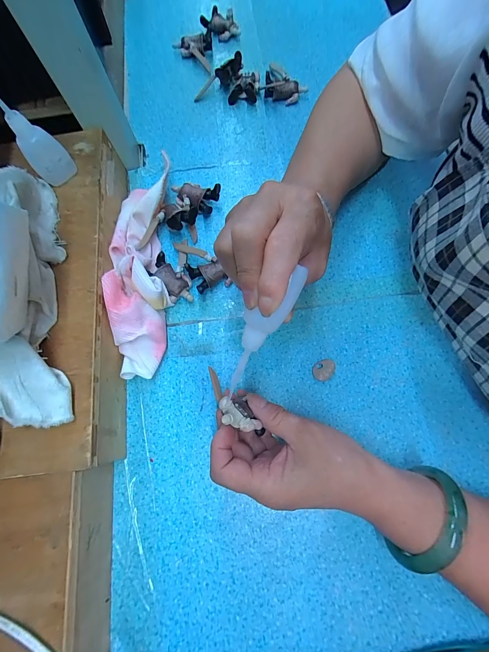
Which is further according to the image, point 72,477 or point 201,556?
point 201,556

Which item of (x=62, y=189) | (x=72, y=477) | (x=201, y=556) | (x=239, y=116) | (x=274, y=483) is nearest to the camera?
(x=274, y=483)

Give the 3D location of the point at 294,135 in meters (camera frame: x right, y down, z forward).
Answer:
(0.067, -0.254, 0.388)

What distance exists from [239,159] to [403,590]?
0.479 metres

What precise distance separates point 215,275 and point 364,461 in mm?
218

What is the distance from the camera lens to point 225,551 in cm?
25.3

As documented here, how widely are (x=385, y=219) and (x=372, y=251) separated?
4.8cm

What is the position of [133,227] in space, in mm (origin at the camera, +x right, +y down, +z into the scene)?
(-120, -106, 315)

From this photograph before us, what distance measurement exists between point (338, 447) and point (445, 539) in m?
0.088

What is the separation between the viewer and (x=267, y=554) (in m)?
0.251

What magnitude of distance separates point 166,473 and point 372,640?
210 millimetres

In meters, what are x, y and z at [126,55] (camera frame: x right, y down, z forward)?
(-0.183, -0.418, 0.450)

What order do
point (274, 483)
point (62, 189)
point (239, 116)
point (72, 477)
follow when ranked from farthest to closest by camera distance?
point (239, 116), point (62, 189), point (72, 477), point (274, 483)

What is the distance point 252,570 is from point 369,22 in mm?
740

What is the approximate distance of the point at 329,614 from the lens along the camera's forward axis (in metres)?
0.237

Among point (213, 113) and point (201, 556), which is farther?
point (213, 113)

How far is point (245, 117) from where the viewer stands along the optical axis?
40.3 centimetres

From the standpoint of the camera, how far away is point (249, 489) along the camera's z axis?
204mm

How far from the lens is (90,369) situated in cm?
24.4

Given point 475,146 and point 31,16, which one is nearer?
point 475,146

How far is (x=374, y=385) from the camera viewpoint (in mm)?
290

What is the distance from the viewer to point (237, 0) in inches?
18.88

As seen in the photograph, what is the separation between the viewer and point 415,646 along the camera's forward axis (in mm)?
227
